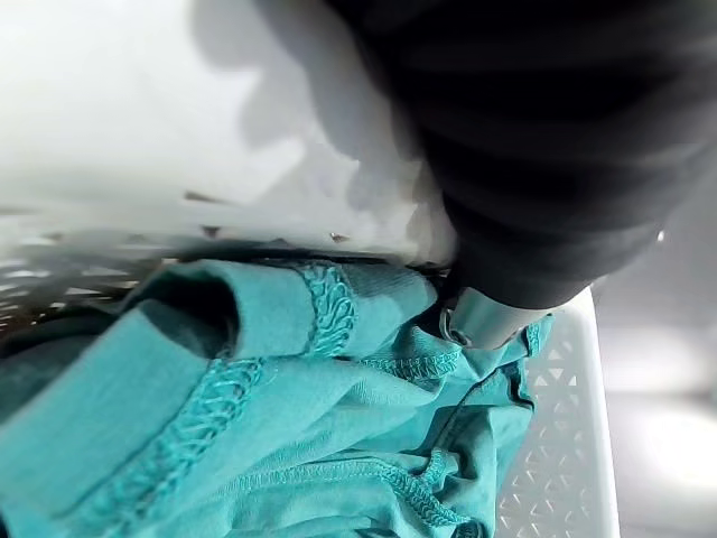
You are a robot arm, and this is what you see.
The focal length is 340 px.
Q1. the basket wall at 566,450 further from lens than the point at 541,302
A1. yes

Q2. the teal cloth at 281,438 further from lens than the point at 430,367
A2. no

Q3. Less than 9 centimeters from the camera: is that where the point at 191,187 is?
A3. yes

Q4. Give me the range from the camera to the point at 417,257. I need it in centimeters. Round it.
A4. 8 centimeters

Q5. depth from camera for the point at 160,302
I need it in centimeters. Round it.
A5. 6 centimeters

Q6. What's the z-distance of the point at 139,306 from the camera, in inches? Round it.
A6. 2 inches

